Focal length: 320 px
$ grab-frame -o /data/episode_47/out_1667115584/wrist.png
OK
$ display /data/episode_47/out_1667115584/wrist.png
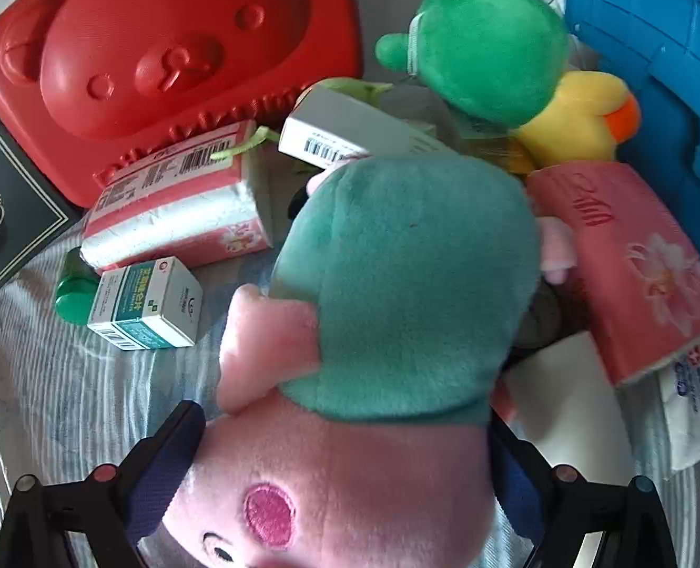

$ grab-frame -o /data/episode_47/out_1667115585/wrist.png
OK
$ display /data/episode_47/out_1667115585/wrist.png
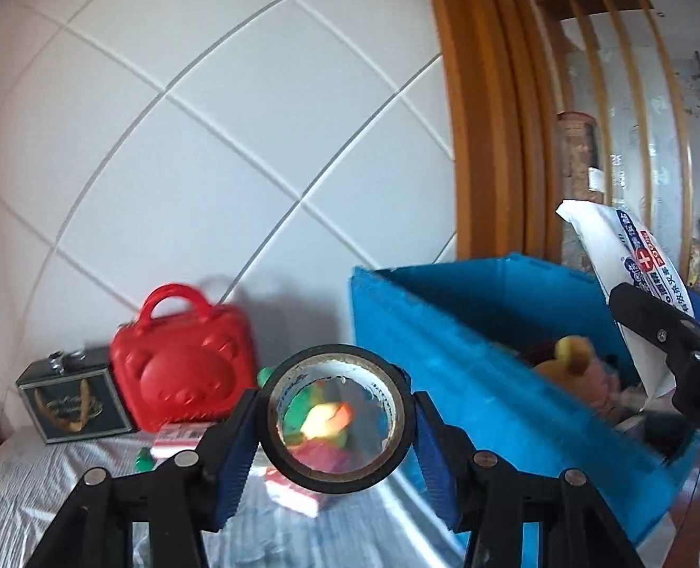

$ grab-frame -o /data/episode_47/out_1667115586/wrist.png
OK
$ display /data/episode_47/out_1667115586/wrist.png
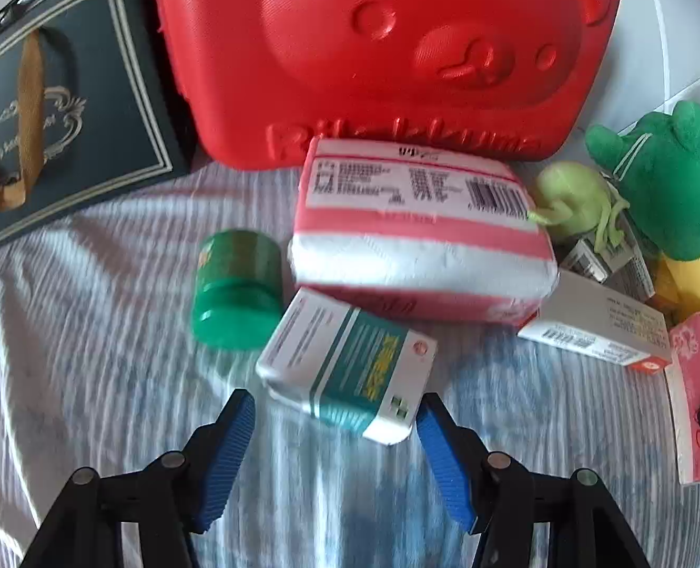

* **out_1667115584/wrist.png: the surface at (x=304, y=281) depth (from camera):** 3.3 inches
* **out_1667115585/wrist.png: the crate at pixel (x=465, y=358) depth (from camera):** 10.3 inches
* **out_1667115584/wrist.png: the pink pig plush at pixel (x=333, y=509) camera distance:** 2.3 inches
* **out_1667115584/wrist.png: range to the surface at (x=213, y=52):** 5.9 inches
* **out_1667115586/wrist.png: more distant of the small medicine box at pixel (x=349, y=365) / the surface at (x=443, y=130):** the surface at (x=443, y=130)
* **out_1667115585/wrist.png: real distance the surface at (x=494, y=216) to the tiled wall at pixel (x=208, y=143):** 29.7 inches
